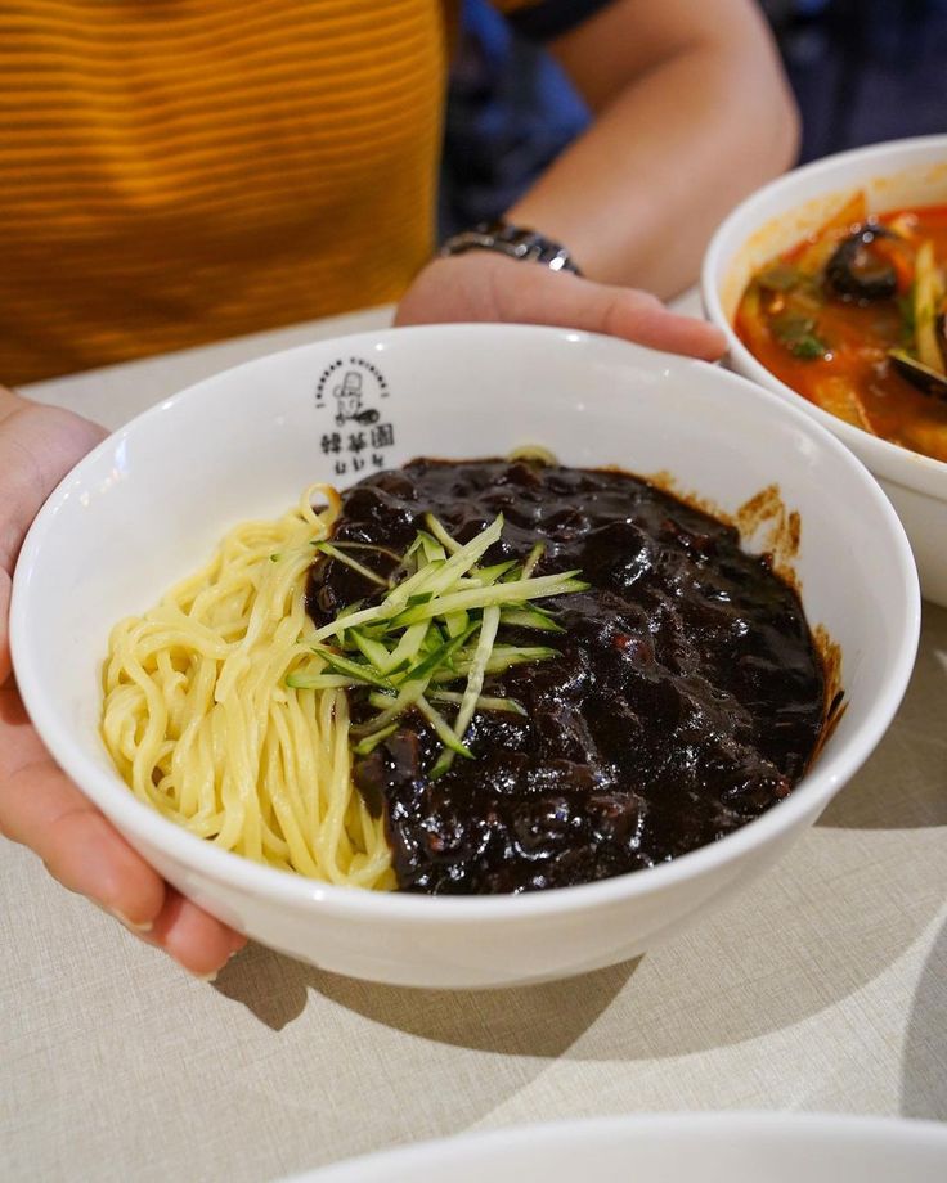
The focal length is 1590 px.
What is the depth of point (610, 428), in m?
0.445
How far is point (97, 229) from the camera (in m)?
0.553
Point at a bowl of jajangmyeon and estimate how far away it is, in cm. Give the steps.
Pixel: (462, 647)
Edge pixels: (18, 660), (912, 634)
Apparent span = √((912 - 18)² + (660 - 634)²) = 894 px
Real span ≈ 21.8 cm
Distance from the camera = focal length · real span / apparent span = 1590 · 21.8 / 894 = 38.8 cm
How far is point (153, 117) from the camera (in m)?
0.542
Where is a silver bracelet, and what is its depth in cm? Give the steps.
Pixel: (512, 244)
Edge pixels: (449, 238), (571, 256)
Apparent span = √((571 - 449)² + (256 - 238)²) = 123 px
Real span ≈ 4.2 cm
Distance from the camera = focal length · real span / apparent span = 1590 · 4.2 / 123 = 54.3 cm
